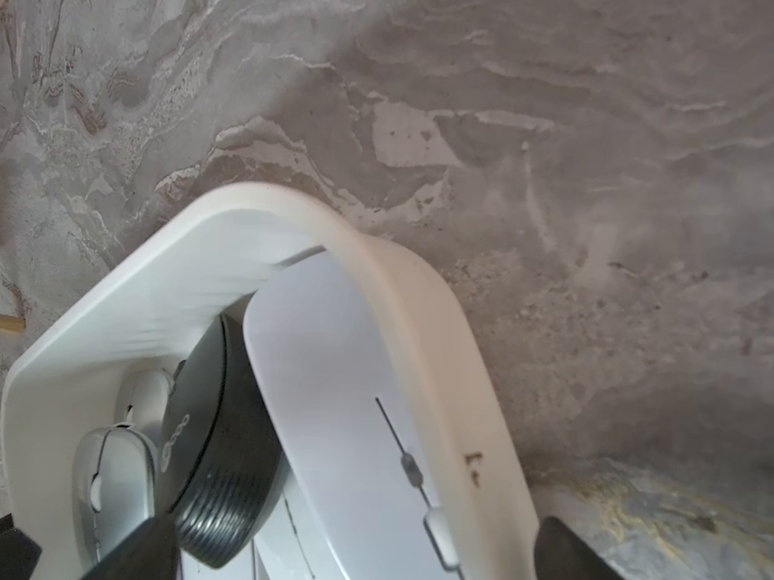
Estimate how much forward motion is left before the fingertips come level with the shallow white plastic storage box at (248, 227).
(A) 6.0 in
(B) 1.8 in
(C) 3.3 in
(B) 1.8 in
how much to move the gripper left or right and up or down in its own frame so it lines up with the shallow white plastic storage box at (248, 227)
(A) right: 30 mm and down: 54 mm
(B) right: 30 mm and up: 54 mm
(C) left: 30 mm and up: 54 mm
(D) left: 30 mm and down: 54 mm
(C) left: 30 mm and up: 54 mm
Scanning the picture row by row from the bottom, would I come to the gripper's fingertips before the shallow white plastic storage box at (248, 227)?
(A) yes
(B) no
(A) yes
